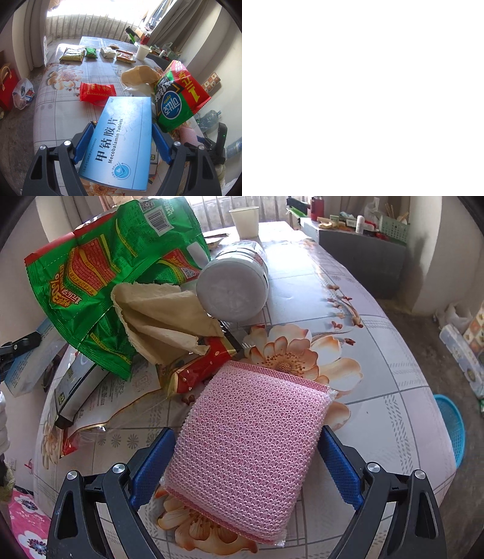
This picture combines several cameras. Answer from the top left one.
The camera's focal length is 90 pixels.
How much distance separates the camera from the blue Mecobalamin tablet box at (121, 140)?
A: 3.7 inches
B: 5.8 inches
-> A
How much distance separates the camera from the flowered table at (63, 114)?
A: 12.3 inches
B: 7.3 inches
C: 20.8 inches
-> B
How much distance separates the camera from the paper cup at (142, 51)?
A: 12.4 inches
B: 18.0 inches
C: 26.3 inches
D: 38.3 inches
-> B
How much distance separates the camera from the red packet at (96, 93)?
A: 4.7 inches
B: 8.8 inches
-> B
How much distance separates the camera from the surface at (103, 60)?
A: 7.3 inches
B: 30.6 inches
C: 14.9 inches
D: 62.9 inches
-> C
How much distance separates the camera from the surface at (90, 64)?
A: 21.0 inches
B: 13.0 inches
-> B
